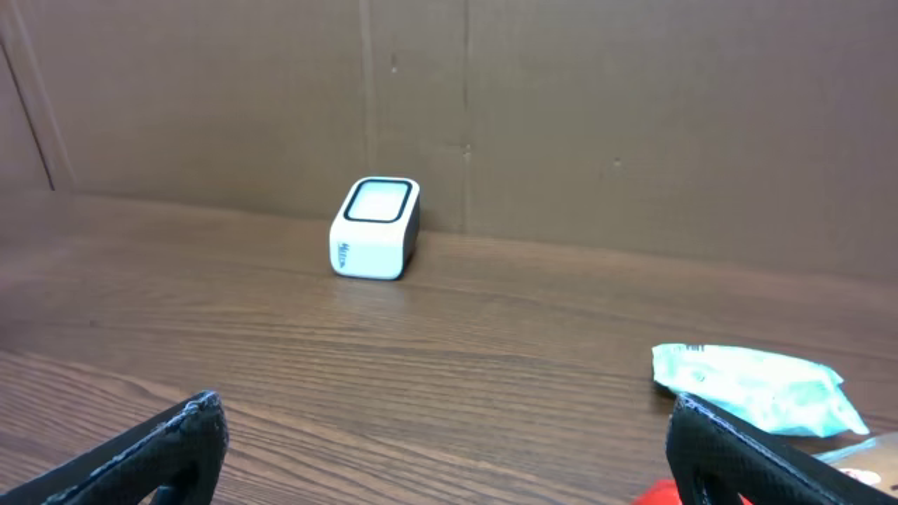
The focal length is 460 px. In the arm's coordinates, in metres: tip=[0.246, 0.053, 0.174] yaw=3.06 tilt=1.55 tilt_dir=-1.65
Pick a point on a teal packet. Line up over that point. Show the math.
Teal packet: pixel (778, 390)
Where the gripper would land: below the picture
Gap right in the picture ≈ 0.239 m
Gap up in the picture ≈ 0.182 m
Picture right, in the arm's axes = (cos(yaw), sin(yaw)) = (cos(3.06), sin(3.06)) = (-0.997, 0.082)
Picture up, in the arm's axes = (-sin(yaw), cos(yaw)) = (-0.082, -0.997)
Move = gap right × picture right + gap up × picture up = 0.239 × (-0.997, 0.082) + 0.182 × (-0.082, -0.997) = (-0.253, -0.162) m
Goal = tip + move = (0.246, 0.053) + (-0.253, -0.162) = (-0.007, -0.109) m
Length of the move = √((-0.253)² + (-0.162)²) = 0.300 m
Lined up to begin with (within 0.02 m)? 0.300 ≥ 0.02, so no
